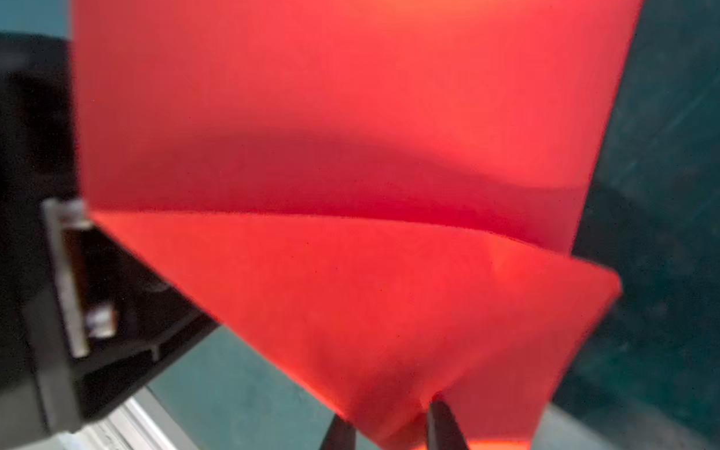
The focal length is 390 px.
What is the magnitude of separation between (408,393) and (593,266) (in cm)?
5.2

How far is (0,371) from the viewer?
71 mm

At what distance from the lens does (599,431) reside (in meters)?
0.099

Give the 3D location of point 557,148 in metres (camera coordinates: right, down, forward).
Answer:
(0.044, -0.016, 0.083)

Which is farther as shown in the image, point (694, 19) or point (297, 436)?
point (297, 436)

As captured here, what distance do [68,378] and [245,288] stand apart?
35 millimetres

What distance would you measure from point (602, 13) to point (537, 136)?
25mm

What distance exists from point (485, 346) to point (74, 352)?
84 mm

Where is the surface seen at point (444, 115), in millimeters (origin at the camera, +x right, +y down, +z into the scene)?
(18, -21, 79)

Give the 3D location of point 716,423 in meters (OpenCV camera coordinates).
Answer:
(0.080, 0.041, 0.084)

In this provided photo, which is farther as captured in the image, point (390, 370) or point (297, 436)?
point (297, 436)

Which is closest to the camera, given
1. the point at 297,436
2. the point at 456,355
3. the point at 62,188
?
the point at 62,188

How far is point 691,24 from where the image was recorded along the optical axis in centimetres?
7.1

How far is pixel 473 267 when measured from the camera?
8.4cm

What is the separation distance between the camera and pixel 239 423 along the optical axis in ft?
0.649

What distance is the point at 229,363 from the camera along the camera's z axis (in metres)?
0.191

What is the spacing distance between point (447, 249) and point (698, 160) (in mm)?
54

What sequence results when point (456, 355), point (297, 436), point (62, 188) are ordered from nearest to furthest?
point (62, 188), point (456, 355), point (297, 436)

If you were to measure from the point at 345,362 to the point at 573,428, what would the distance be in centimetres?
6.7

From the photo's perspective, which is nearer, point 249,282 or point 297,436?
point 249,282

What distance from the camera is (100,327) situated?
0.261ft

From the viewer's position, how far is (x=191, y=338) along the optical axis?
0.310 ft

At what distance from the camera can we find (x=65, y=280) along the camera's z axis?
0.072 meters
